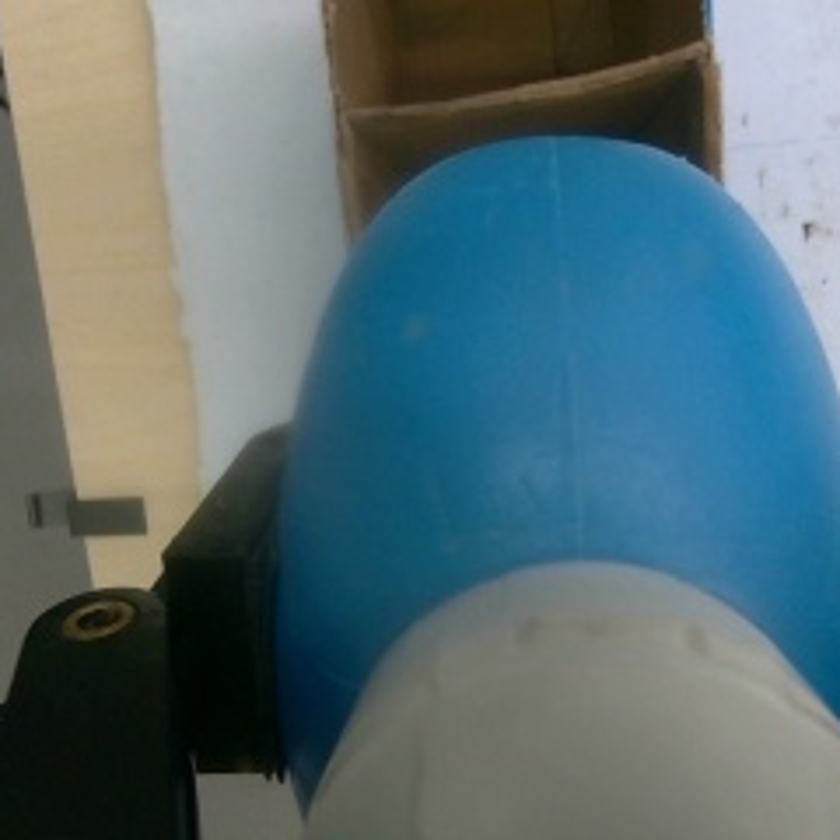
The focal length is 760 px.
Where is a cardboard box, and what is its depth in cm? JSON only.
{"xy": [460, 75], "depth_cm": 34.5}
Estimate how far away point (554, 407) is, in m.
0.070
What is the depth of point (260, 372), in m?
0.388
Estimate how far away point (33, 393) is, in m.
1.070
